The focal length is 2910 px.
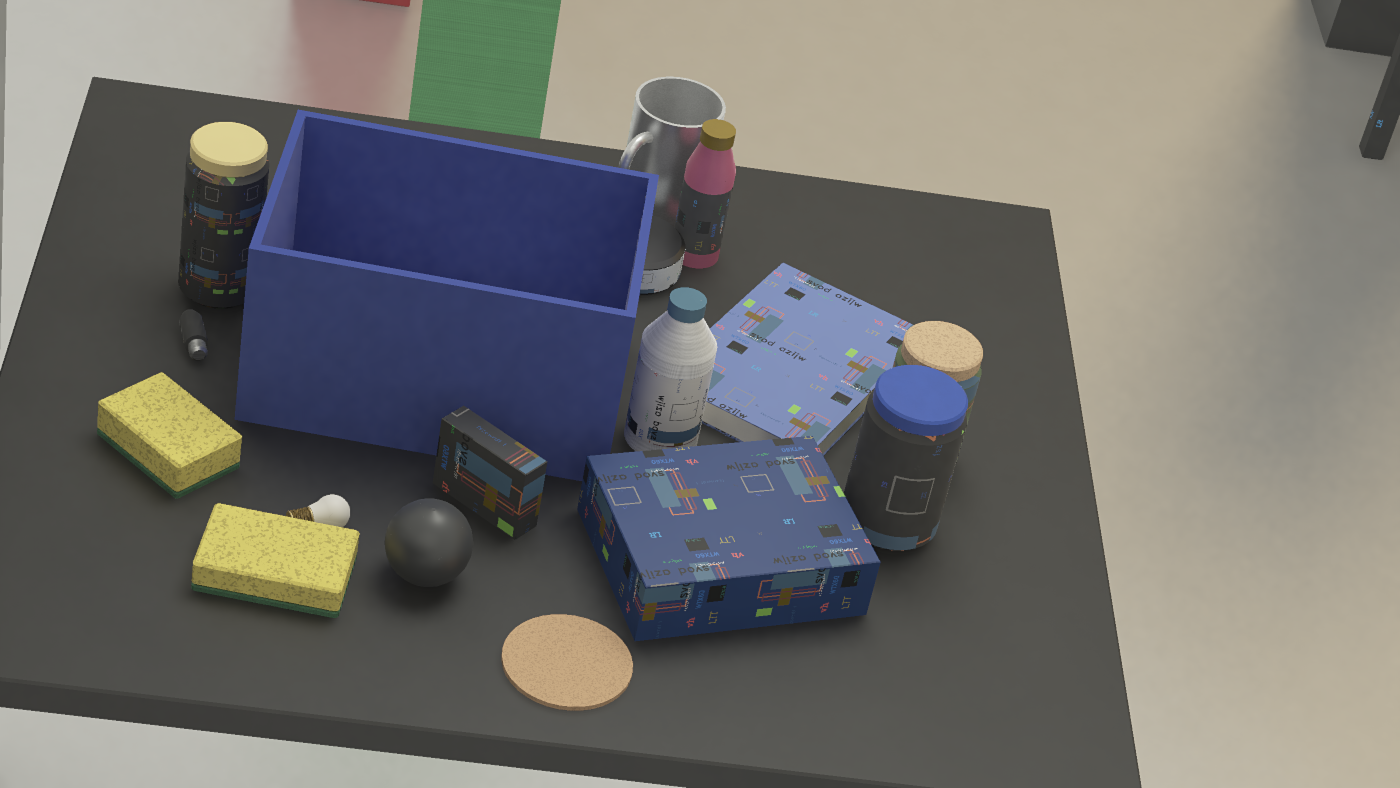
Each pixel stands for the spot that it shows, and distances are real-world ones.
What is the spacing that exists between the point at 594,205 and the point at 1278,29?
2.813m

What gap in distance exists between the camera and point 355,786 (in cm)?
325.9

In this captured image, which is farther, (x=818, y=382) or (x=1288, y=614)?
(x=1288, y=614)

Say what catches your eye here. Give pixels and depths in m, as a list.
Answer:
- box (489, 472): 2.255 m
- ball (428, 542): 2.168 m

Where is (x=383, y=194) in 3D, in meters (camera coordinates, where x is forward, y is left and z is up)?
(2.418, 0.263, 0.166)

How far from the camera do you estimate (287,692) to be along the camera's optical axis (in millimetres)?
2101

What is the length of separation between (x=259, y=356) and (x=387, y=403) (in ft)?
0.351

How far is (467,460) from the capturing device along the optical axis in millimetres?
2266

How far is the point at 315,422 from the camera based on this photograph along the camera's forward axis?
7.624 ft

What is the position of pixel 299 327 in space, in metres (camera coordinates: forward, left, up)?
(2.267, 0.312, 0.052)

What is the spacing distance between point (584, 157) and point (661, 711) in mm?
720

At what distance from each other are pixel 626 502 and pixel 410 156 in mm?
366

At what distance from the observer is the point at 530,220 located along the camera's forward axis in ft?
7.947

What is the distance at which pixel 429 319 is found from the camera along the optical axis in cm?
225.2

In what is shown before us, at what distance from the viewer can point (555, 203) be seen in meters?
2.410

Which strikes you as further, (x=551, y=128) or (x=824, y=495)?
(x=551, y=128)

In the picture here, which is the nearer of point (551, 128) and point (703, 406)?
point (703, 406)

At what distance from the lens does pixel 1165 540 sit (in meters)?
3.835
